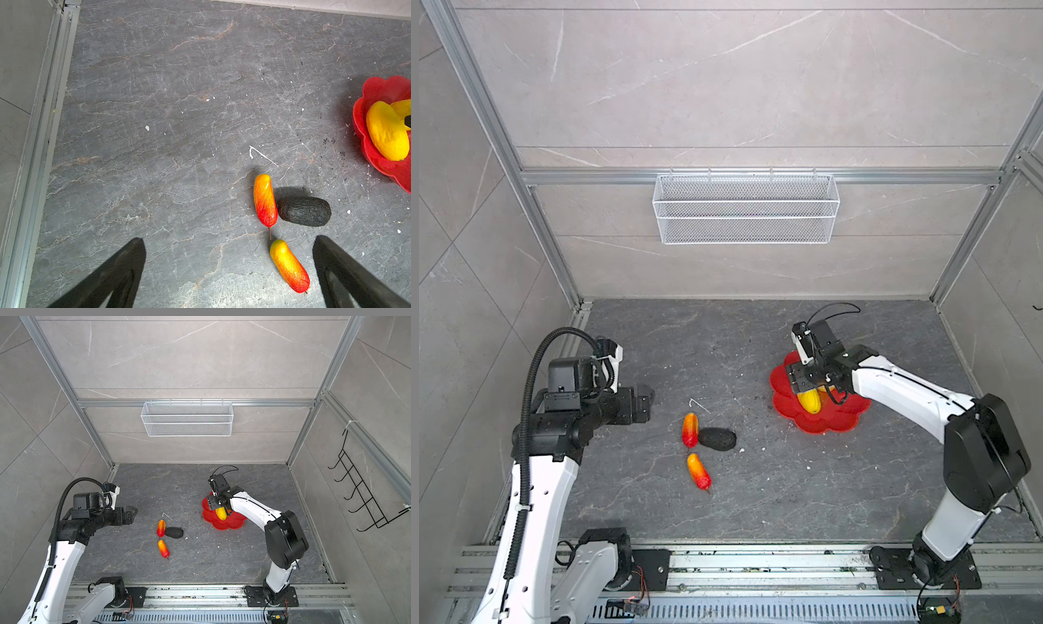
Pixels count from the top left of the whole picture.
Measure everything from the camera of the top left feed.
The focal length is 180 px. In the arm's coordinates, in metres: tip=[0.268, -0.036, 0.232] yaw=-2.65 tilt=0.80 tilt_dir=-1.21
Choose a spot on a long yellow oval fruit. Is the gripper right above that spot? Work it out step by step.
Long yellow oval fruit: at (386, 132)
Spot straight below the gripper: (211, 226)
Offset right in the picture ≈ 0.351 m
Offset up in the picture ≈ 0.164 m
Picture right, in the arm's axes = (cos(yaw), sin(yaw)) = (cos(-2.65), sin(-2.65)) = (-0.882, -0.472)
Picture up, in the arm's axes = (-sin(yaw), cos(yaw)) = (0.472, -0.882)
Move = offset right × picture right + offset up × picture up = 0.351 × (-0.882, -0.472) + 0.164 × (0.472, -0.882) = (-0.232, -0.310) m
Goal = tip + move = (0.268, -0.036) + (-0.232, -0.310) = (0.036, -0.346) m
Length of the move = √((-0.232)² + (-0.310)²) = 0.387 m
Lined up (within 0.02 m)? 0.387 ≥ 0.02, so no
